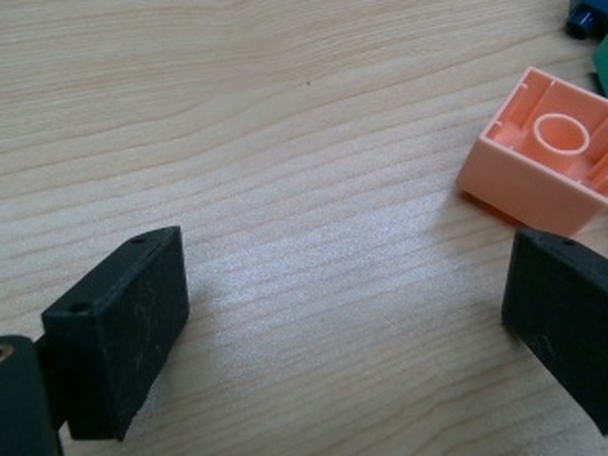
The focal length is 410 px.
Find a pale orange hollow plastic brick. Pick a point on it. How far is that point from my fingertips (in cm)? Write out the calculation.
Where the fingertips would meet: pixel (341, 255), depth: about 11.4 cm
Pale orange hollow plastic brick: pixel (544, 168), depth: about 9.2 cm
Ahead = object depth - fingertip depth = 9.2 - 11.4 = -2.2 cm
Right of the fingertips: about 4.4 cm
Down from the fingertips: about -2.1 cm
Straight-line distance = sqrt(ahead^2 + right^2 + down^2) = sqrt((-2.2)^2 + 4.4^2 + (-2.1)^2) = 5.3 cm
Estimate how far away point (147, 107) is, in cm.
13.5
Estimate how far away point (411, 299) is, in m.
0.104
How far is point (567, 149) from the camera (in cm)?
10.5
